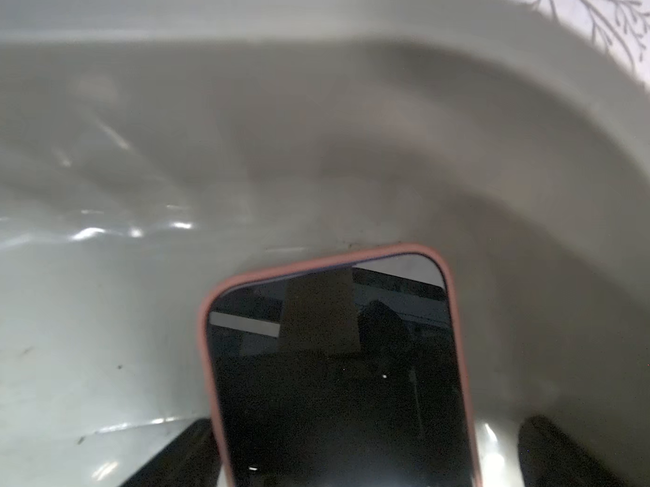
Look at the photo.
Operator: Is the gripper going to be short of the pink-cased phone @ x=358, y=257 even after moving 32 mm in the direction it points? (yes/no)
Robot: no
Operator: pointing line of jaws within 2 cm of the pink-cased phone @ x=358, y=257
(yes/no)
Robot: no
